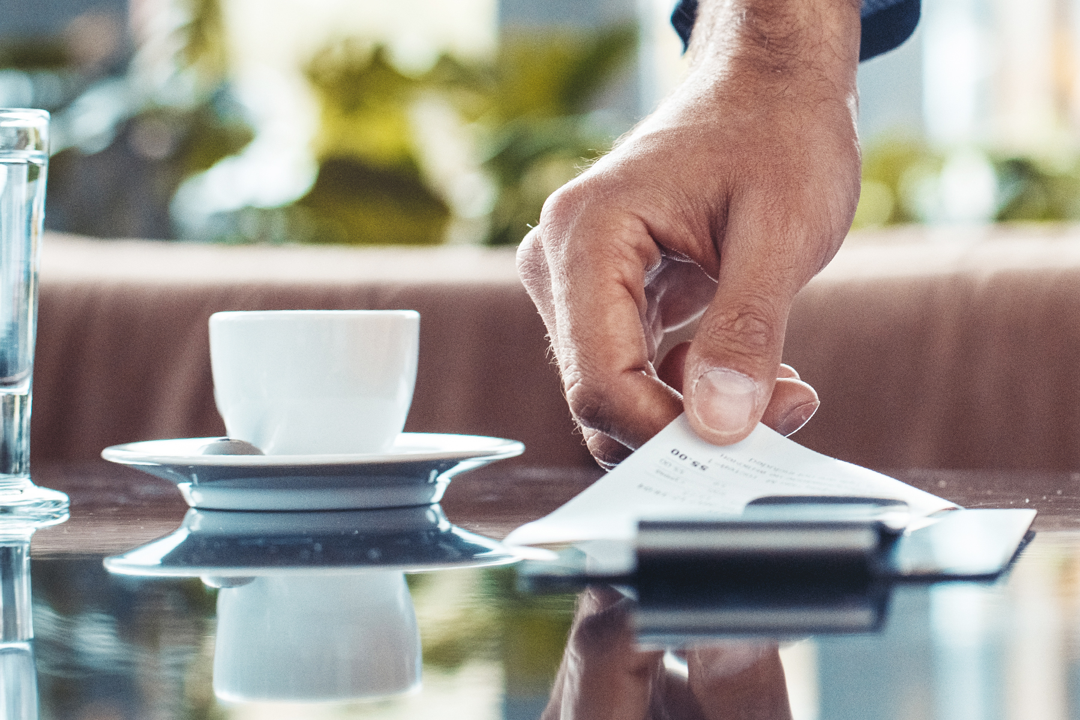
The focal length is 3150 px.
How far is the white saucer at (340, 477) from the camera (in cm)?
85.1
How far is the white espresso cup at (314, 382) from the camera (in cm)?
89.1
